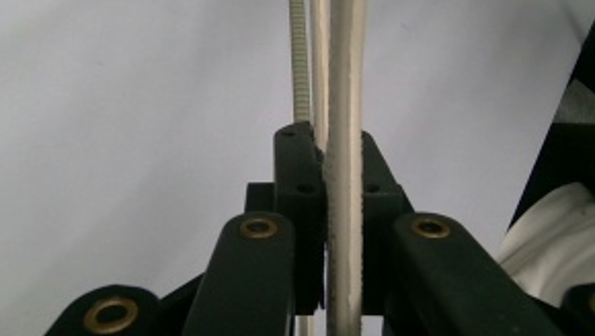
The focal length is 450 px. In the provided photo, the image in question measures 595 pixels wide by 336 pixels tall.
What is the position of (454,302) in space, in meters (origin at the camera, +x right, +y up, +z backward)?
(0.021, -0.018, -0.061)

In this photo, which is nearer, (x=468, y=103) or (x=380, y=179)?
(x=380, y=179)

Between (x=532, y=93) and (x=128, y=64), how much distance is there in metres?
0.27

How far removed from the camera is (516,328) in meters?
0.06

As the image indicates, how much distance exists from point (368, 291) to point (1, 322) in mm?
141

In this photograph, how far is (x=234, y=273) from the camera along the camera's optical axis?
0.07 m

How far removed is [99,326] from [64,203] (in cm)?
13.9

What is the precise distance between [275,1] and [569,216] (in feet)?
0.91

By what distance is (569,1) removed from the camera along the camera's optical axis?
38.7 cm

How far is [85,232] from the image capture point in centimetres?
17.7

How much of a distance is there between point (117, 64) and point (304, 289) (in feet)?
0.56

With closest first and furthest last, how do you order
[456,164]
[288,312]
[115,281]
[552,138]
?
1. [288,312]
2. [115,281]
3. [456,164]
4. [552,138]

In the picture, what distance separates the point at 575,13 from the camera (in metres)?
0.38

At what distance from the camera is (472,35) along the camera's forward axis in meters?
0.32

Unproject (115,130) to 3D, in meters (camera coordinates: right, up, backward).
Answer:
(-0.082, 0.017, -0.199)

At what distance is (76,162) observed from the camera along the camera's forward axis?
18.7 cm

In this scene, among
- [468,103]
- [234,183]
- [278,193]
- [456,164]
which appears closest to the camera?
[278,193]

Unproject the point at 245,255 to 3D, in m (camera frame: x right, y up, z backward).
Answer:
(-0.008, -0.014, -0.071)

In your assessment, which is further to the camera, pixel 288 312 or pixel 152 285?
pixel 152 285

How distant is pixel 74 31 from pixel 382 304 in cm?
19.9

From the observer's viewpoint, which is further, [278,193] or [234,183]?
[234,183]

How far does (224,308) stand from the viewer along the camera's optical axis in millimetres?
60

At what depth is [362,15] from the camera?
74 mm
